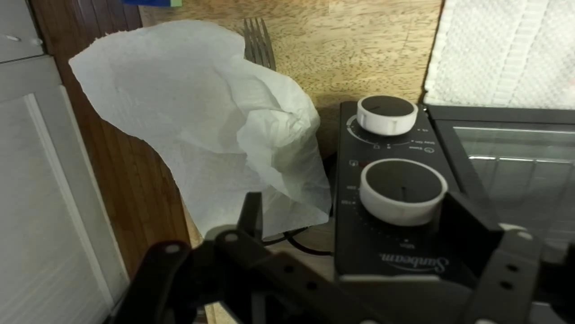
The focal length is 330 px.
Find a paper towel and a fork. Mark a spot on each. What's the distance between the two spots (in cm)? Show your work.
Paper towel: at (201, 104), depth ≈ 30.1 cm
Fork: at (259, 47), depth ≈ 30.1 cm
Gap in the image plane ≈ 7.4 cm
Depth gap = 30.1 − 30.1 = 0.0 cm
Total distance = √(gap in the image plane² + depth gap²) = √(7.4² + 0.0²) = 7.4 cm
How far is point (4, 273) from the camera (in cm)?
118.6
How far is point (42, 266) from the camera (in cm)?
134.3
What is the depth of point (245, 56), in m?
0.307
